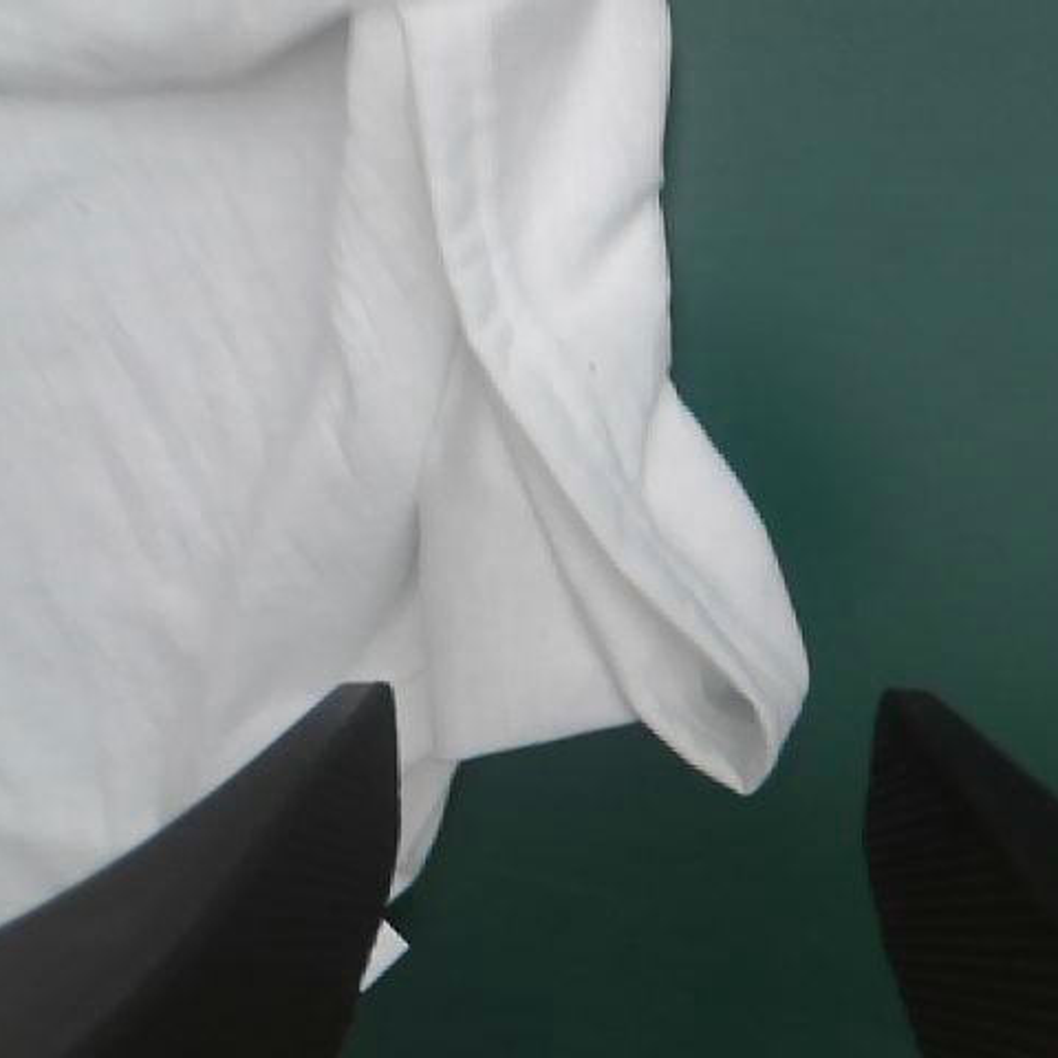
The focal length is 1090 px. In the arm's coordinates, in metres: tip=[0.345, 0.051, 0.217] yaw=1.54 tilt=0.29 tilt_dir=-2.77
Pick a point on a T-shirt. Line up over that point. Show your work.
T-shirt: at (691, 640)
Going straight down, the gripper lands at: (685, 580)
Error right in the image ≈ 0.001 m
Error up in the image ≈ -0.014 m
Image right, in the arm's axes = (cos(yaw), sin(yaw)) = (cos(1.54), sin(1.54)) = (0.031, 1.000)
Image up, in the arm's axes = (-sin(yaw), cos(yaw)) = (-1.000, 0.031)
Move = error right × image right + error up × image up = 0.001 × (0.031, 1.000) + (-0.014) × (-1.000, 0.031) = (0.014, 0.001) m
Goal = tip + move = (0.345, 0.051) + (0.014, 0.001) = (0.359, 0.052) m
Distance to move = √(0.014² + 0.001²) = 0.014 m
Lined up before the move (within 0.02 m)? 0.014 < 0.02, so yes
